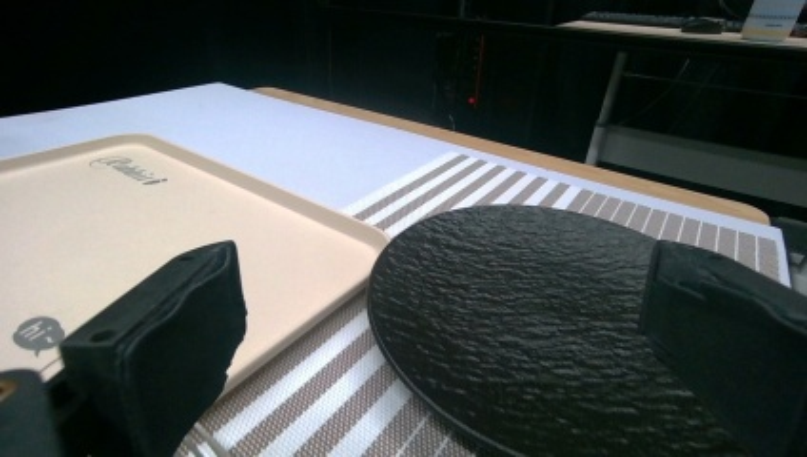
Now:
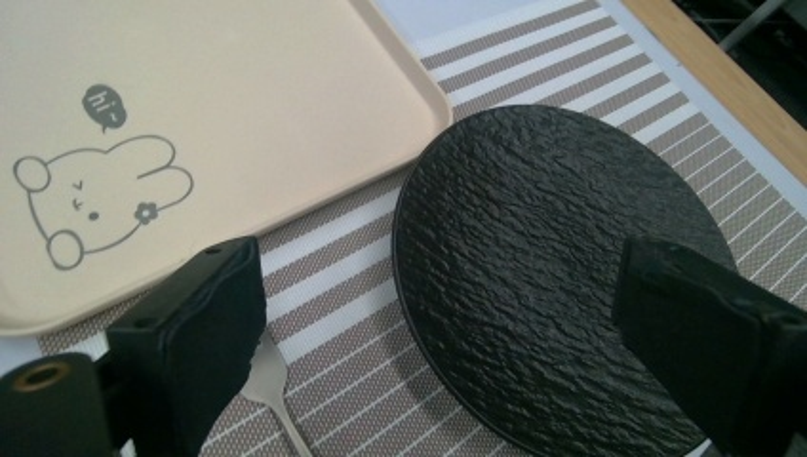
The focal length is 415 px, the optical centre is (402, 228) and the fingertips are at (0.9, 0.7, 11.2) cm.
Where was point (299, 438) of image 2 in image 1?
out of view
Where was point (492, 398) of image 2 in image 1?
[558, 447]
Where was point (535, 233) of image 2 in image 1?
[509, 297]
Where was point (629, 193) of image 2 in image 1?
[568, 244]
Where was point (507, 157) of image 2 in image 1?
[451, 251]
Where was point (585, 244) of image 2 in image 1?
[558, 291]
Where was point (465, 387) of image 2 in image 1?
[522, 447]
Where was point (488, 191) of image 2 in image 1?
[448, 280]
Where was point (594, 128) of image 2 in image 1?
[511, 211]
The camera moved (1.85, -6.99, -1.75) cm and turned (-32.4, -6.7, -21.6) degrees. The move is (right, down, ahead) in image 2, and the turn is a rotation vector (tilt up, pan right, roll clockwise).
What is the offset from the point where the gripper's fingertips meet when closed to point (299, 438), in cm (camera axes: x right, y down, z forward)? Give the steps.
Same point in image 1: out of view, so can't triangulate
Depth: about 18.7 cm
Right of the camera = (x - centre x) * depth / focal length = (299 - 402) * 18.7 / 415 = -4.6 cm
Down from the camera = (y - centre y) * depth / focal length = (438 - 228) * 18.7 / 415 = 9.5 cm
From the fingertips = (right, down, depth) - fingertips = (-4.6, 9.5, 18.7) - (0.9, 0.7, 11.2) = (-5.5, 8.8, 7.5) cm
Between the fingers? no
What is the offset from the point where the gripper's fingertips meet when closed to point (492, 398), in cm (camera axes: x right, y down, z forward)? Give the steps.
Same point in image 1: (558, 447)
Lens distortion: small
Without the rotation = (558, 447) rotated by (32.4, 6.7, 21.6) degrees = (546, 247)
Parallax in y = 247 - 398 = -151 px
Pixels from centre = 247 - 228 = 19 px
Depth = (focal length * move down - pixels from centre * move ahead) / parallax = (415 * (-6.99) - 19 * (-1.75)) / (-151) = (-2900.85 - (-33.25)) / (-151) = -2867.6 / (-151) = 19.0 cm
Right of the camera = (x - centre x) * depth / focal length = (492 - 402) * 19.0 / 415 = 4.1 cm
Down from the camera = (y - centre y) * depth / focal length = (398 - 228) * 19.0 / 415 = 7.8 cm
From the fingertips = (right, down, depth) - fingertips = (4.1, 7.8, 19.0) - (0.9, 0.7, 11.2) = (3.2, 7.1, 7.8) cm
Between the fingers? no
